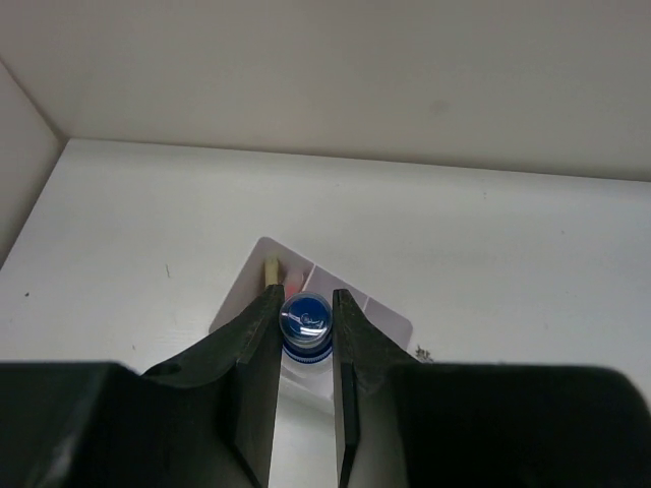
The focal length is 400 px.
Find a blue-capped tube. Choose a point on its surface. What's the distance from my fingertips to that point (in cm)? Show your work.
Where the fingertips would meet: at (306, 295), depth: about 14.9 cm
Blue-capped tube: at (306, 323), depth: about 12.5 cm
Ahead = object depth - fingertip depth = 12.5 - 14.9 = -2.4 cm
Right of the fingertips: about 0.1 cm
Down from the fingertips: about 0.6 cm
Total distance = sqrt(ahead^2 + right^2 + down^2) = sqrt((-2.4)^2 + 0.1^2 + 0.6^2) = 2.5 cm
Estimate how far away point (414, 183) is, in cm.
51.4
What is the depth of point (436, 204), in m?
0.500
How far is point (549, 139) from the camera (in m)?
0.483
